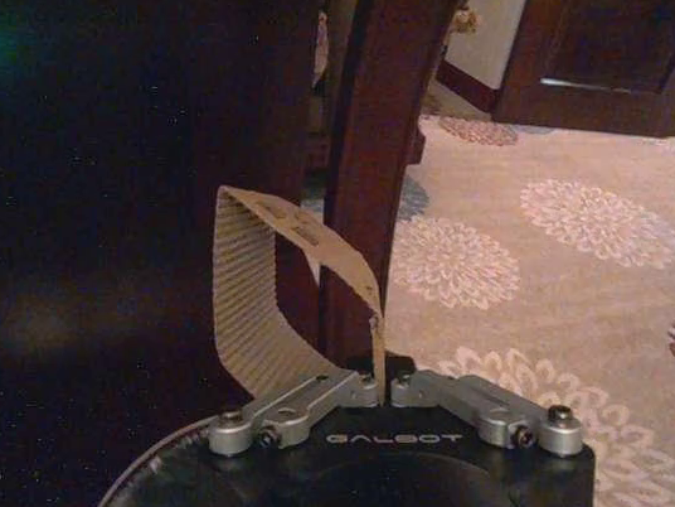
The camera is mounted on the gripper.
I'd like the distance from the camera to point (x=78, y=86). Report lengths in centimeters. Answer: 50.6 centimeters.
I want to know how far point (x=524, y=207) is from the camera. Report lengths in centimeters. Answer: 133.2 centimeters.
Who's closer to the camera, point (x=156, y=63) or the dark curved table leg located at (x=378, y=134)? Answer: The dark curved table leg located at (x=378, y=134).
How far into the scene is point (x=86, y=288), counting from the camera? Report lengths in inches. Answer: 24.0 inches.
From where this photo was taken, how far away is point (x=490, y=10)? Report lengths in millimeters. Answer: 1884 millimeters.
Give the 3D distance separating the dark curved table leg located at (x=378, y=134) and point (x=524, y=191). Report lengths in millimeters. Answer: 1122 millimeters.
